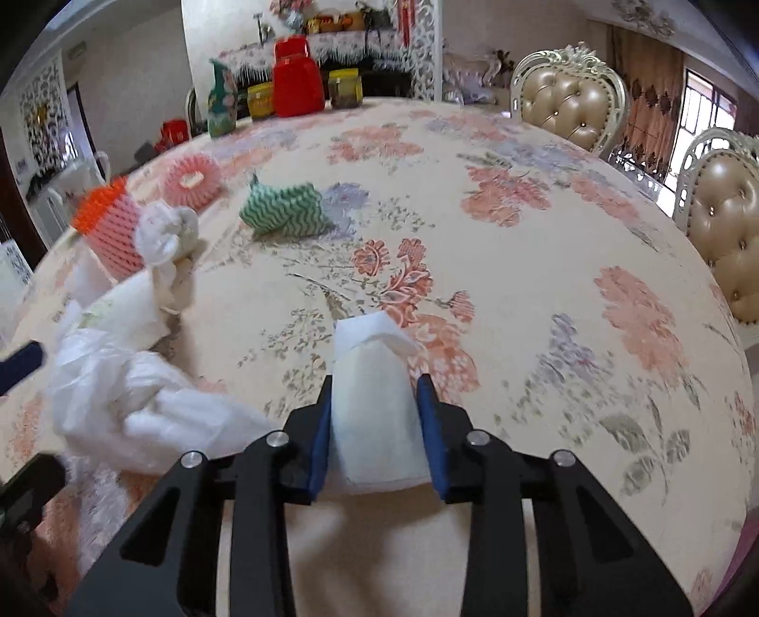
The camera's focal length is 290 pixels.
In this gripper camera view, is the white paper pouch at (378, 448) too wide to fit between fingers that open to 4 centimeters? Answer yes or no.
no
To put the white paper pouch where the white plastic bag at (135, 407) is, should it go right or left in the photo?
left
